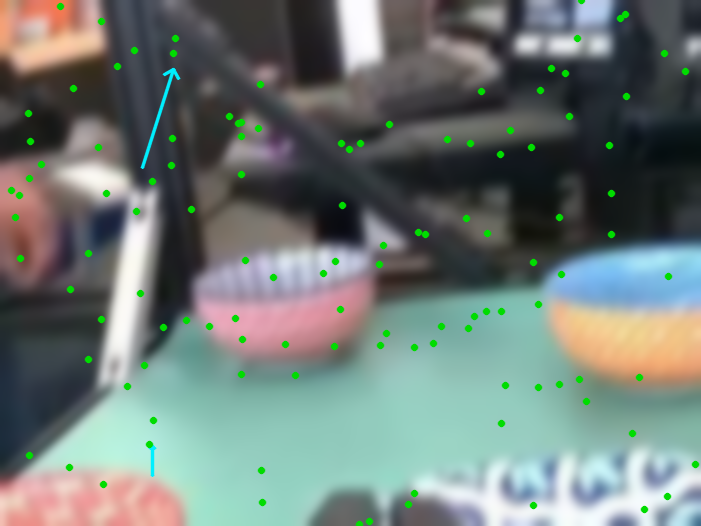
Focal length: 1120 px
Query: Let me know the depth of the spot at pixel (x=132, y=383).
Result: 73.7 cm
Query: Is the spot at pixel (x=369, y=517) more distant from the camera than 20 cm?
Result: no
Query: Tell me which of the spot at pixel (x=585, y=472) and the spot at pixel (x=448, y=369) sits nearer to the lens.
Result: the spot at pixel (x=585, y=472)
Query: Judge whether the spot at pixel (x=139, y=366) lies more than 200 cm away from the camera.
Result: no
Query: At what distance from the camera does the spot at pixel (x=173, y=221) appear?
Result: 82.7 cm
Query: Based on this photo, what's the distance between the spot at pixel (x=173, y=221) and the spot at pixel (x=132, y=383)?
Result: 14.4 cm
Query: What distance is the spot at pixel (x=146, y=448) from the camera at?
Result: 63.1 cm
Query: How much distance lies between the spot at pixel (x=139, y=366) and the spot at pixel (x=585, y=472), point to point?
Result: 40.2 cm
